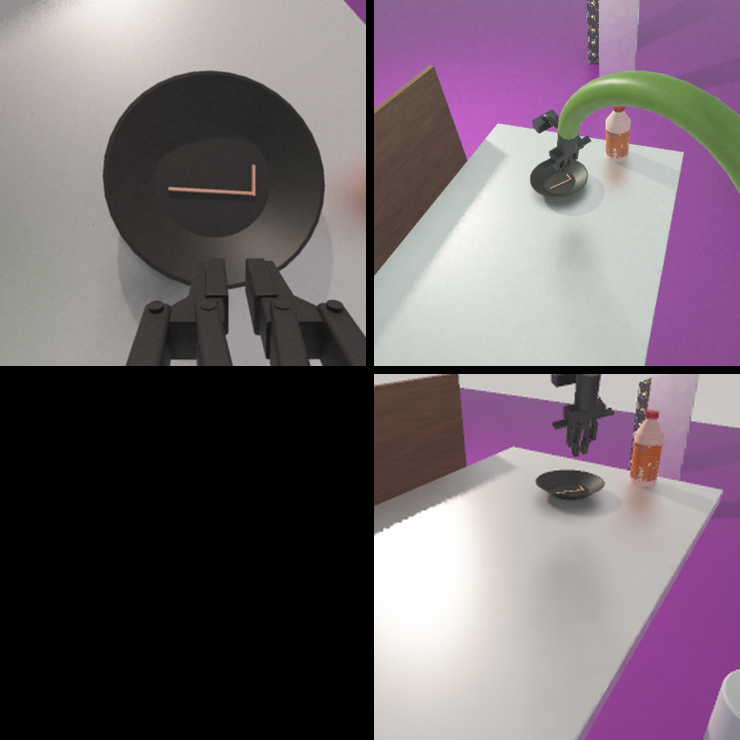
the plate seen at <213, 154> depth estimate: 10 inches.
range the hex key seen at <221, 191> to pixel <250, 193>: 1 inch.
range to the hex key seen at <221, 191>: 10 inches.
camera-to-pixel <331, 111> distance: 11 inches.
